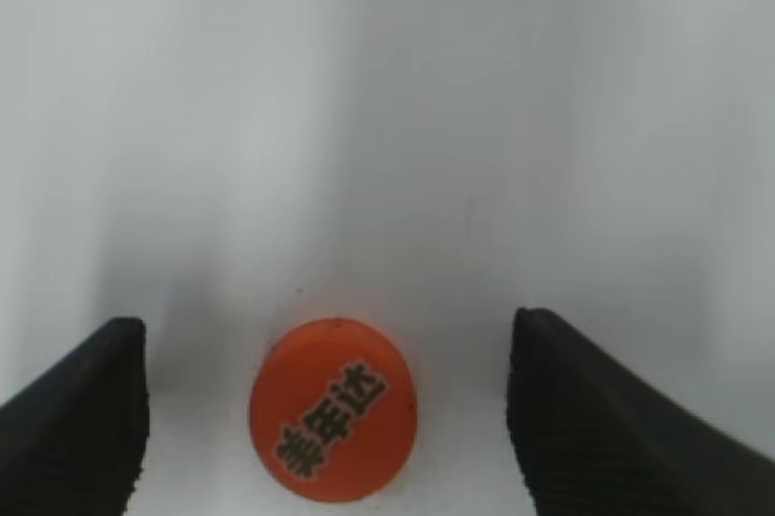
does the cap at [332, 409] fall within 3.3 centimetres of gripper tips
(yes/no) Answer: yes
